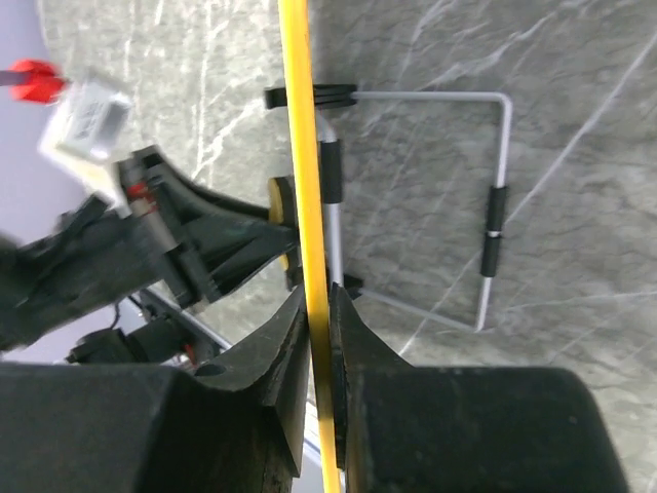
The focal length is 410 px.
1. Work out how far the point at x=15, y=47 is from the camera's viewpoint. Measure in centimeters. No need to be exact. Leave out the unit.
57
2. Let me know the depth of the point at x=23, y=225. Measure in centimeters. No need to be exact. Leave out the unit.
66
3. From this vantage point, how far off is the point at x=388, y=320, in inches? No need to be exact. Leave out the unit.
13
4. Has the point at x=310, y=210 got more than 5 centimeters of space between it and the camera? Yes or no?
Yes
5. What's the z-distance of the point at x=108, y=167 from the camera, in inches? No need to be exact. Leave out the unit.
8
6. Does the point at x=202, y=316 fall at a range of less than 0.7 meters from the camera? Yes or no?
Yes
